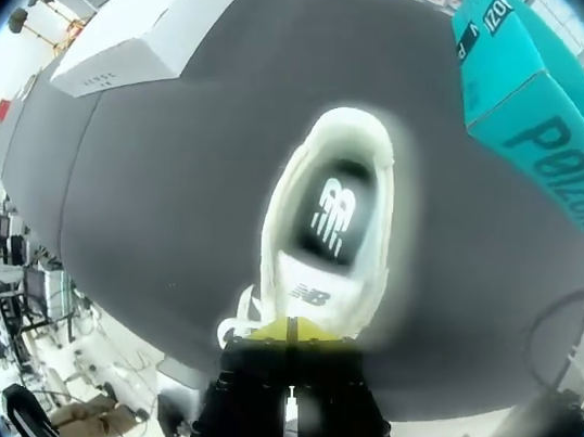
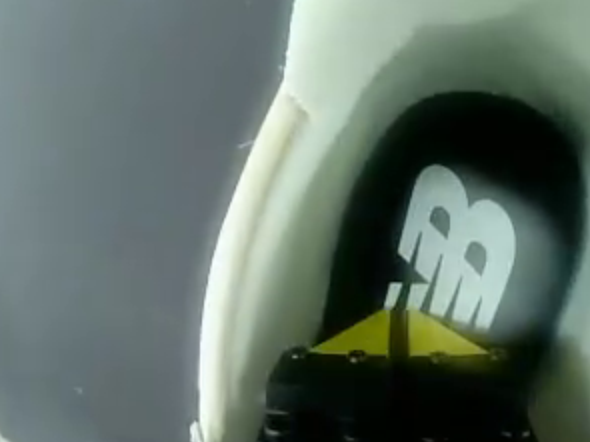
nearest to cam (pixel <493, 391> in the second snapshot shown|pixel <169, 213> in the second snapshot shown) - Pixel <493, 391> in the second snapshot shown
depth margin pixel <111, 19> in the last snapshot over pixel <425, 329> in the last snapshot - 3in
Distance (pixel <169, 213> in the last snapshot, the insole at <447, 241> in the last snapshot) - 4in
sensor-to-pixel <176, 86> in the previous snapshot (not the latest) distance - 10in
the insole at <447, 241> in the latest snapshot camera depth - 4in
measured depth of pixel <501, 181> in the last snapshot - 4in
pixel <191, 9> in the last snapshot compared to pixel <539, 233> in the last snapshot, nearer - Pixel <539, 233> in the last snapshot
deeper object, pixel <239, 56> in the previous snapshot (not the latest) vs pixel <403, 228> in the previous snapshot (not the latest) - Pixel <239, 56> in the previous snapshot (not the latest)
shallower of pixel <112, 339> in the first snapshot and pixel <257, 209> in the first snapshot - Pixel <257, 209> in the first snapshot
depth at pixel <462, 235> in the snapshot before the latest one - 8in
